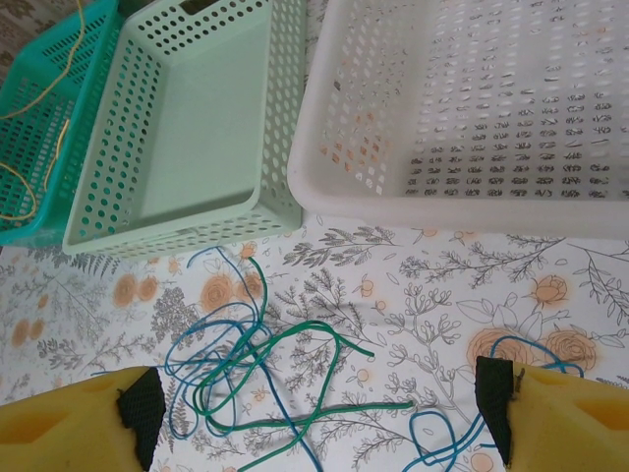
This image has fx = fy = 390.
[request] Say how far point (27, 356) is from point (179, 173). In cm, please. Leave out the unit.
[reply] 32.6
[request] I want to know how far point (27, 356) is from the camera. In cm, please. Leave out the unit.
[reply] 51.0
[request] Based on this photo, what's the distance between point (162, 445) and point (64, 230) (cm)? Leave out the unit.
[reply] 26.4
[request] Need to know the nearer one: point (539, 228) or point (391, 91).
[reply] point (539, 228)
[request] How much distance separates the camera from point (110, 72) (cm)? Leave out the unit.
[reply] 48.1
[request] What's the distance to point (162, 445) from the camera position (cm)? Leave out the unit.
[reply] 35.7
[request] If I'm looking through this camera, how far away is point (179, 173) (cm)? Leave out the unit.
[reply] 47.7
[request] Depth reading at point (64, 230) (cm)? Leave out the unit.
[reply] 43.9
